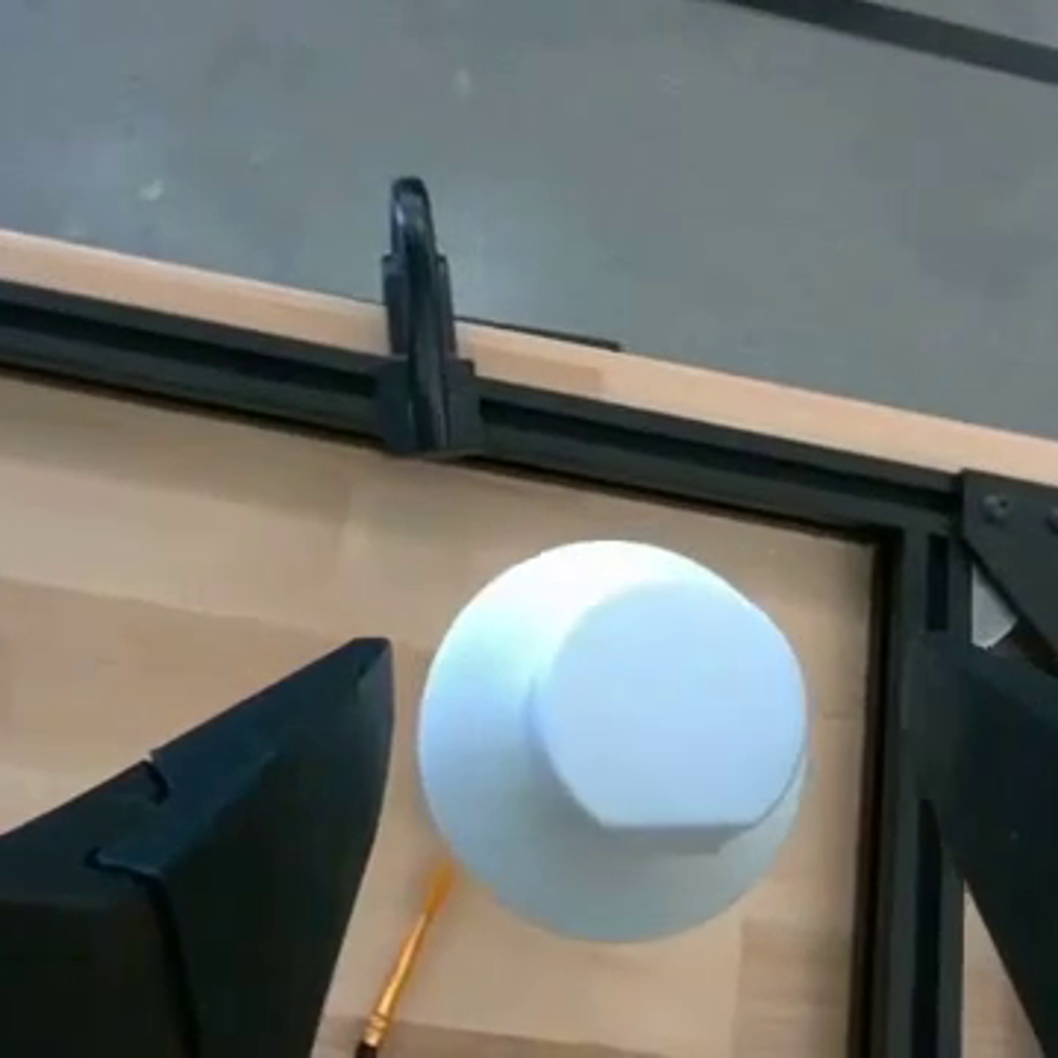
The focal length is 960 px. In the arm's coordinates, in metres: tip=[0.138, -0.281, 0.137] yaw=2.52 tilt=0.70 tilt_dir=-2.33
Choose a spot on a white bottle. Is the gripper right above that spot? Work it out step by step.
White bottle: pixel (612, 733)
Spot straight below the gripper: (674, 683)
Gap right in the picture ≈ -0.010 m
Gap up in the picture ≈ -0.007 m
Picture right, in the arm's axes = (cos(yaw), sin(yaw)) = (cos(2.52), sin(2.52)) = (-0.813, 0.582)
Picture up, in the arm's axes = (-sin(yaw), cos(yaw)) = (-0.582, -0.813)
Move = gap right × picture right + gap up × picture up = -0.010 × (-0.813, 0.582) + (-0.007) × (-0.582, -0.813) = (0.012, 0.000) m
Goal = tip + move = (0.138, -0.281) + (0.012, 0.000) = (0.150, -0.281) m
Distance to move = √(0.012² + 0.000²) = 0.012 m
Lined up (within 0.02 m)? 0.012 < 0.02, so yes
